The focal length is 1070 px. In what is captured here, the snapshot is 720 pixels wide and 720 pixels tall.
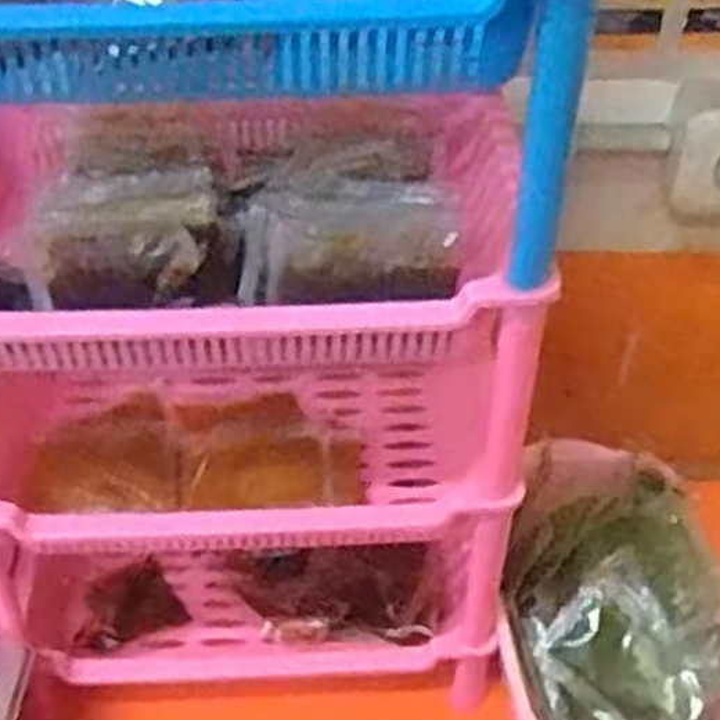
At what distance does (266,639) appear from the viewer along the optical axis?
0.694m

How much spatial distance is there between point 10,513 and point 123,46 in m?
0.258

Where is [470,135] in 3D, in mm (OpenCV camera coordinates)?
(58, -120, 581)

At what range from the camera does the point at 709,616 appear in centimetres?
63.3

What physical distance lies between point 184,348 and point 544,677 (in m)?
0.309

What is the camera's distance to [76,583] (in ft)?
2.206

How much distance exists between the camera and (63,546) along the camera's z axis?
551mm

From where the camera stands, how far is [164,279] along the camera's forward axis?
45.8cm

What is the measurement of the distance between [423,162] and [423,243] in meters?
0.109

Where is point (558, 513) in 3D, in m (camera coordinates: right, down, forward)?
(0.125, 0.098, 0.675)

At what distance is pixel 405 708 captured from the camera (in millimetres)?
686

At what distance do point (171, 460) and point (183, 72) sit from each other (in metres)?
0.258

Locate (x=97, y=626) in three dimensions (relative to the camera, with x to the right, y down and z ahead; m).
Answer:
(-0.173, 0.176, 0.687)

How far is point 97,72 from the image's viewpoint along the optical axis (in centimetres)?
38.5

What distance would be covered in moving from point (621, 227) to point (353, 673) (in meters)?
0.376

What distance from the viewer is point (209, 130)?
22.12 inches

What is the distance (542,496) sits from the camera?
680 mm

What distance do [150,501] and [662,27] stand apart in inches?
16.71
